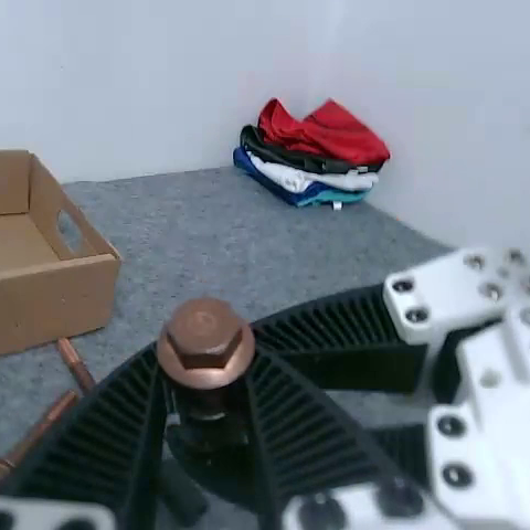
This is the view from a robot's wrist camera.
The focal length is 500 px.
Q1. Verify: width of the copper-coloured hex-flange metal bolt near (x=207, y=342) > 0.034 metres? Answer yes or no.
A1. No.

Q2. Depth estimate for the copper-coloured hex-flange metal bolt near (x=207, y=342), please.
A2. 111 millimetres, roughly.

